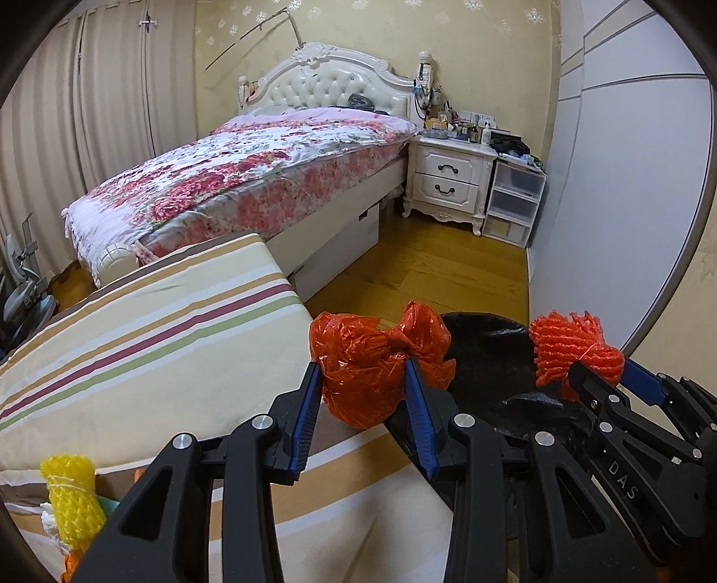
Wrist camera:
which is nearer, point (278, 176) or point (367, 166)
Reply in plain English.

Point (278, 176) is nearer the lens.

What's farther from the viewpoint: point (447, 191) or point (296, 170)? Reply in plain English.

Point (447, 191) sits farther back.

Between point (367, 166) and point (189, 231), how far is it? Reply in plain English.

Just about 88.3 centimetres.

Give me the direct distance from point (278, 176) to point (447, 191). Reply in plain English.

roughly 116.0 centimetres

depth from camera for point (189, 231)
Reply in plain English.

I'd estimate 49.7 centimetres.

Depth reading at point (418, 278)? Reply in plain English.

Depth: 129.2 centimetres.

